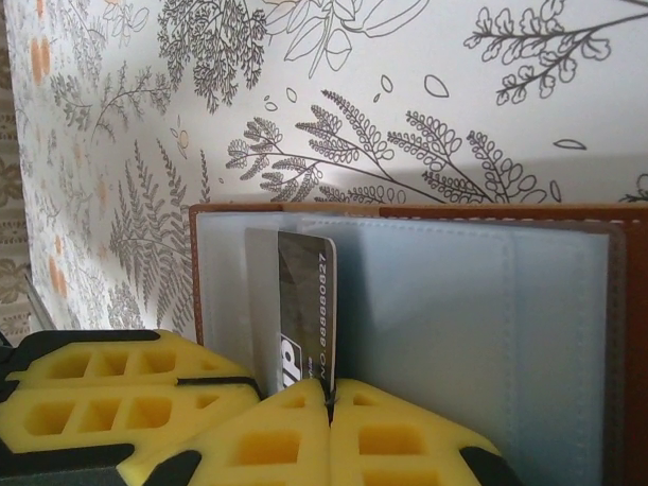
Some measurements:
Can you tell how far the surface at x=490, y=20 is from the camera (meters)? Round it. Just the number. 0.08
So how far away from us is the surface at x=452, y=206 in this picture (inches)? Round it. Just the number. 3
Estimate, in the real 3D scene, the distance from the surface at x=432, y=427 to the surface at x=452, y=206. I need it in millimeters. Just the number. 43
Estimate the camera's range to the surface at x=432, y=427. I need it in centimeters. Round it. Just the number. 7
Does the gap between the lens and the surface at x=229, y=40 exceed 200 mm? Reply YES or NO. NO
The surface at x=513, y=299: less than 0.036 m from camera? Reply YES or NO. NO
